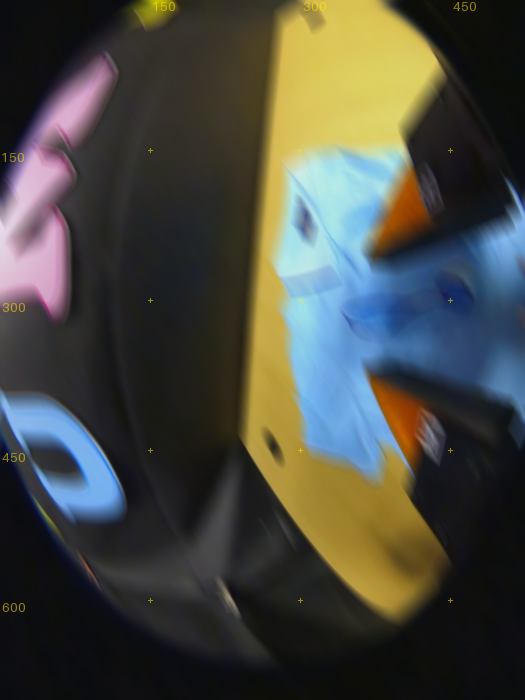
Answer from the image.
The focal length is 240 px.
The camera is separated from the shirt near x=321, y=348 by 26.3 cm.
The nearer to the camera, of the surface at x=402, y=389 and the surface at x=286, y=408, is the surface at x=402, y=389.
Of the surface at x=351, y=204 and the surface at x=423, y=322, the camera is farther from the surface at x=351, y=204.
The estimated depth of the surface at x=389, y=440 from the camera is 17.6 cm.
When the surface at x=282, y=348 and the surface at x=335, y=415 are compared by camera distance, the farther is the surface at x=282, y=348.
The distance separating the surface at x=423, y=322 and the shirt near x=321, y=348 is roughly 13.7 cm.
